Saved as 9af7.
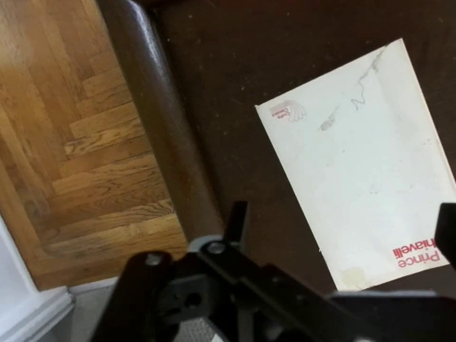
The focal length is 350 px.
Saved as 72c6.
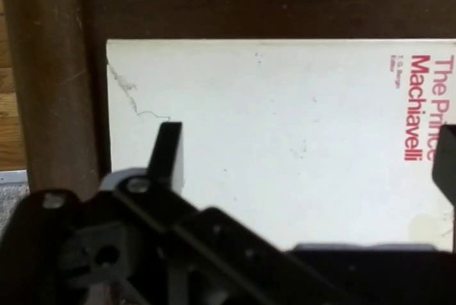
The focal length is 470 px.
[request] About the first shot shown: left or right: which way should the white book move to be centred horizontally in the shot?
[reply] Left.
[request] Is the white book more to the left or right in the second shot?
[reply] Right.
